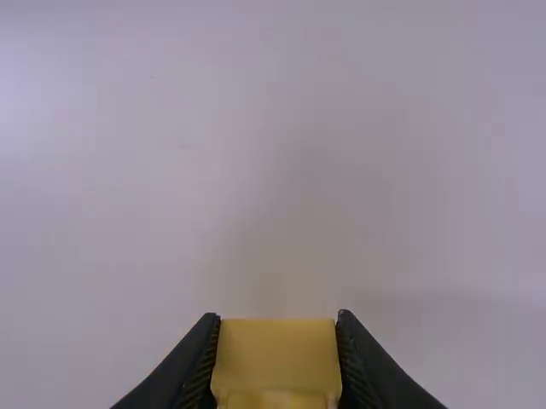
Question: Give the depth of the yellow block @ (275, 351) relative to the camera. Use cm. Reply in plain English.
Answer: From the viewpoint of this photo, the yellow block @ (275, 351) is 8.6 cm away.

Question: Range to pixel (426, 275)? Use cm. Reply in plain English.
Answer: Pixel (426, 275) sits 13.6 cm from the camera.

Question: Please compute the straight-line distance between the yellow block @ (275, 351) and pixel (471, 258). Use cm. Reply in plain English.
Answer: The Euclidean distance from the yellow block @ (275, 351) to pixel (471, 258) measures 9.5 cm.

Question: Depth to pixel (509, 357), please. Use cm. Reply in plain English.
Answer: Pixel (509, 357) sits 14.0 cm from the camera.

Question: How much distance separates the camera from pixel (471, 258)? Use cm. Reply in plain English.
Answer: From the viewpoint of this photo, pixel (471, 258) is 13.4 cm away.

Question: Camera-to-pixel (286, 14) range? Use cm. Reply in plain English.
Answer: Relative to the camera, pixel (286, 14) sits at a depth of 12.3 cm.

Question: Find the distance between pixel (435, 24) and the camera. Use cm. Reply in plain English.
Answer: Looking through the camera, pixel (435, 24) is about 12.2 cm away.

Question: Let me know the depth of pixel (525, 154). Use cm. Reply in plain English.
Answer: The camera sees pixel (525, 154) at a depth of 12.8 cm.

